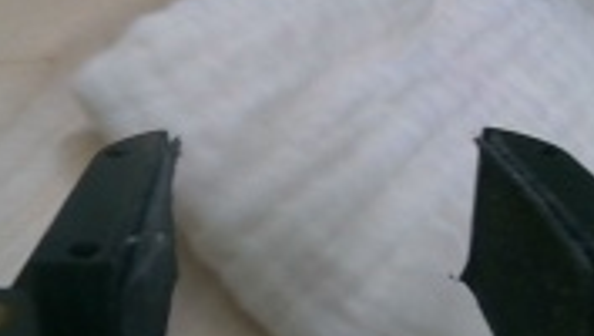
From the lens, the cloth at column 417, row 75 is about 15 centimeters away.
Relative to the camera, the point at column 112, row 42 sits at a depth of 16 centimeters.
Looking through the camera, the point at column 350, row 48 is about 14 centimeters away.
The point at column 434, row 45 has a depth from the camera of 16 centimeters.
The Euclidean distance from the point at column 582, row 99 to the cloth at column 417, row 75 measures 5 centimeters.
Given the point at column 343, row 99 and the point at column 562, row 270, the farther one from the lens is the point at column 343, row 99.
